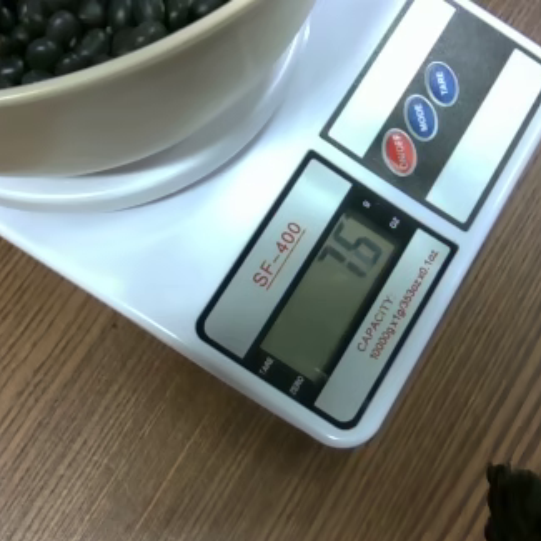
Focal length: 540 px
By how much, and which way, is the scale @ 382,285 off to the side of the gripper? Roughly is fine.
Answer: 4 cm right
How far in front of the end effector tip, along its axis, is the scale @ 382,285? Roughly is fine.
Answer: about 8 cm
